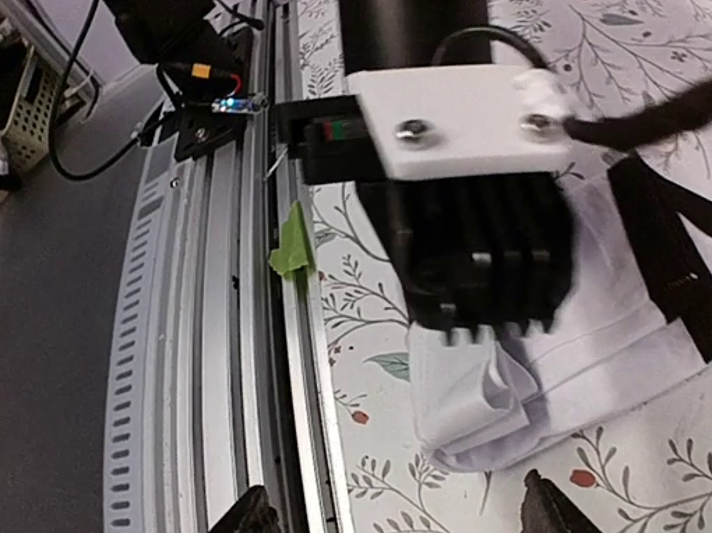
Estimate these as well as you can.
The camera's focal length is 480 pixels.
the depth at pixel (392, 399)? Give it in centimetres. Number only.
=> 21.5
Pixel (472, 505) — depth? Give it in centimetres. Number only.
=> 17.6
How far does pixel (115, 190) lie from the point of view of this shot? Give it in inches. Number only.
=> 16.9
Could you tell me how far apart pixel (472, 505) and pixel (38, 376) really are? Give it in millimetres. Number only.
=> 362
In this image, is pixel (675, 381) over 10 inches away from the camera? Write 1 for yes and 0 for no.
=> 0
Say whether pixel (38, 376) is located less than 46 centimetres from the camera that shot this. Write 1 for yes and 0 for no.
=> 1
